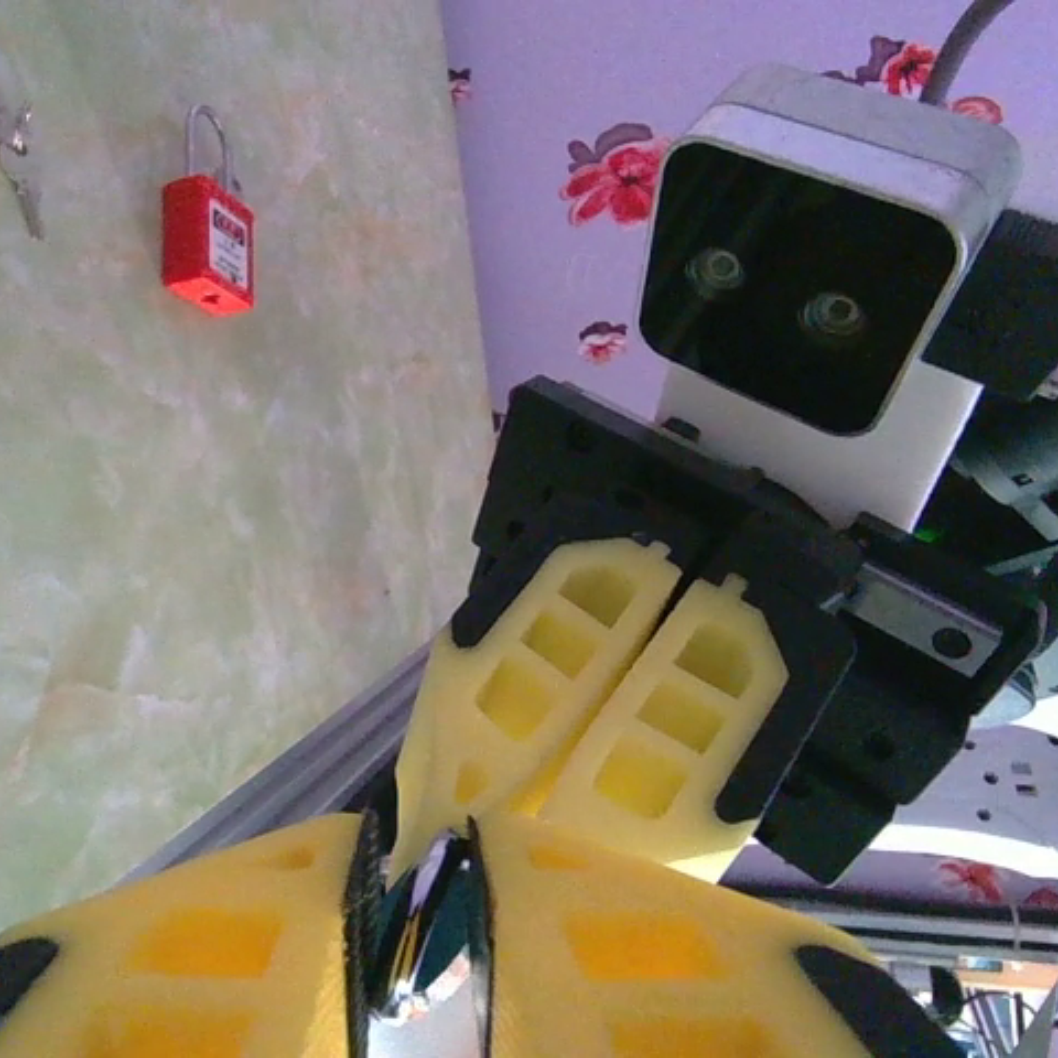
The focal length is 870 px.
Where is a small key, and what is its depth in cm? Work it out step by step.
Pixel: (12, 144)
Edge pixels: (11, 122), (27, 231)
Span in the image = sqrt((27 - 11)**2 + (231 - 122)**2) = 110 px
True span ~ 3.6 cm
Distance = focal length * true span / span in the image = 870 * 3.6 / 110 = 28.5 cm
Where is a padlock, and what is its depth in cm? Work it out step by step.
Pixel: (208, 225)
Edge pixels: (164, 210), (248, 208)
Span in the image = sqrt((248 - 164)**2 + (210 - 208)**2) = 84 px
True span ~ 3.7 cm
Distance = focal length * true span / span in the image = 870 * 3.7 / 84 = 38.3 cm
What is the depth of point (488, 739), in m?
0.12
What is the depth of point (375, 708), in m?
0.50
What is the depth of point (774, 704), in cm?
12.5
